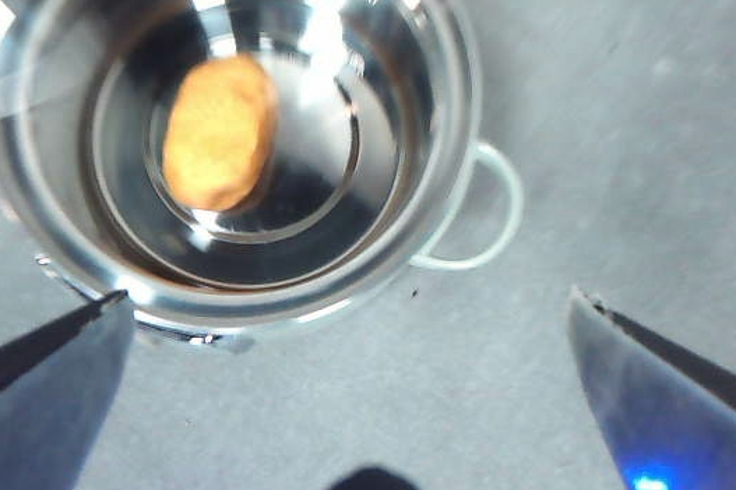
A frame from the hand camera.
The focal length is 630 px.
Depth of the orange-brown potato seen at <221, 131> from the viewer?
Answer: about 32.8 centimeters
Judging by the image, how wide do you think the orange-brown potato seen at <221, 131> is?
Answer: about 5.6 centimeters
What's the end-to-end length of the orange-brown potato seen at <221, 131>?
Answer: about 8.6 centimeters
